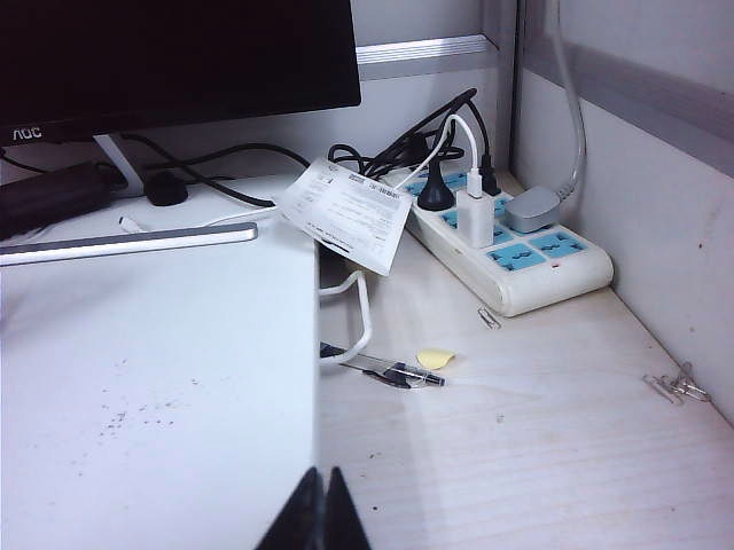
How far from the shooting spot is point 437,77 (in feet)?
1.93

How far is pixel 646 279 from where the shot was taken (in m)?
0.38

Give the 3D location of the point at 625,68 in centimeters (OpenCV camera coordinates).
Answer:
(18.1, -14.8, 37.7)

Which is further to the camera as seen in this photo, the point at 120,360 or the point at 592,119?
the point at 592,119

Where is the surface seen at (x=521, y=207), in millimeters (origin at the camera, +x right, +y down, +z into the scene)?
(129, -57, 456)

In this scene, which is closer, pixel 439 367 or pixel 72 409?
pixel 72 409

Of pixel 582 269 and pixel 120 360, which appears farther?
pixel 582 269

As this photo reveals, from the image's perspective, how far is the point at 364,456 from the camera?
302 mm

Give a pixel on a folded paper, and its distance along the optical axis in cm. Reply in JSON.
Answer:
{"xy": [343, 212], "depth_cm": 44.8}

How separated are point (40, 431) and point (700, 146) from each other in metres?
0.39

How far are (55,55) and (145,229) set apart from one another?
149 millimetres

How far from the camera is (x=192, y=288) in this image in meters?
0.37

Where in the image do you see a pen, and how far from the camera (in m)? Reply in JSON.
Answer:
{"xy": [390, 371], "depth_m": 0.360}

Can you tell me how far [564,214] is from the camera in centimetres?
50.1

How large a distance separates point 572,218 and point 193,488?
1.311 feet

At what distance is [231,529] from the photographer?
20.5 centimetres

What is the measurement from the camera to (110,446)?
24.8 centimetres

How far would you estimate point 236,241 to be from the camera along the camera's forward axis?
427mm

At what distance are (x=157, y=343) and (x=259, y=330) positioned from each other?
0.06 m

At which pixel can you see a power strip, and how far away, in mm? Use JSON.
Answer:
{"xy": [505, 235], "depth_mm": 452}
